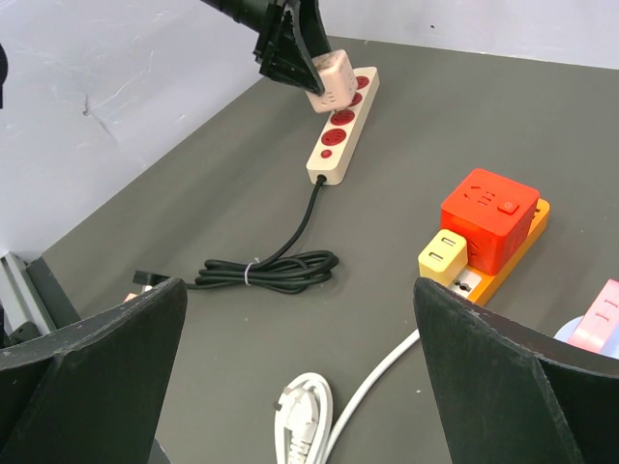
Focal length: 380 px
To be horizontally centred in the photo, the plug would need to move left.
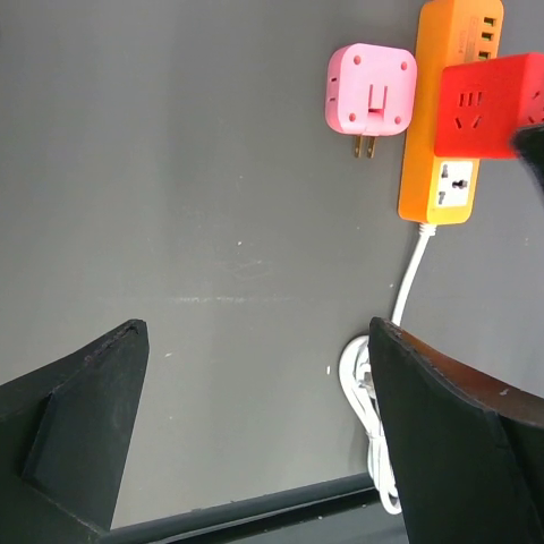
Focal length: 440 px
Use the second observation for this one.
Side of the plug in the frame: right.
